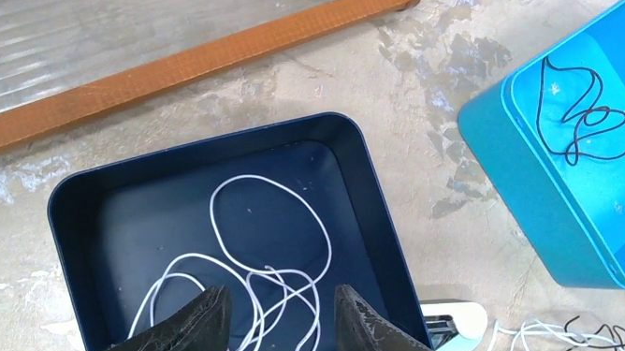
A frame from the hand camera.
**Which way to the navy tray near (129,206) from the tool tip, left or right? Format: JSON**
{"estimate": "left"}

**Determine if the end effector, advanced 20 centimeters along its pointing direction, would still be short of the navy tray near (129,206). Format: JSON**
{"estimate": false}

